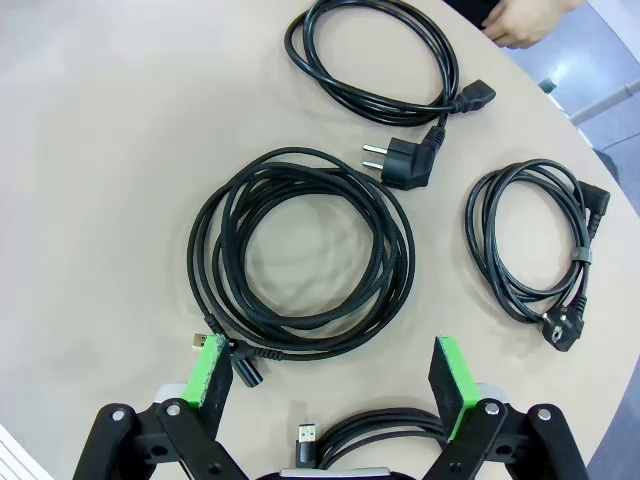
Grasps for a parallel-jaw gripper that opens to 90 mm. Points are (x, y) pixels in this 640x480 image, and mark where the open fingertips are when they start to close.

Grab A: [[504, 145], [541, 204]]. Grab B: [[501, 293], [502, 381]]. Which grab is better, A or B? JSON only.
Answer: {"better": "A", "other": "slips"}

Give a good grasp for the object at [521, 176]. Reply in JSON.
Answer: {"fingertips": [[547, 278], [556, 357]]}

